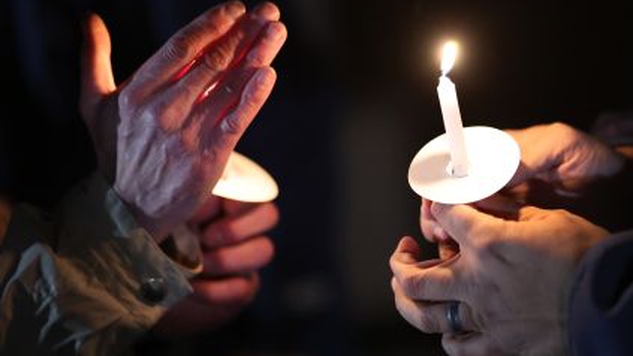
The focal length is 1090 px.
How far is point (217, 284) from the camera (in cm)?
102.6
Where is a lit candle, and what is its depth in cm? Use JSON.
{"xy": [452, 114], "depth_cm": 74.6}
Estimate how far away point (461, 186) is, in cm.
76.8
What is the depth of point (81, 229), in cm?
88.6
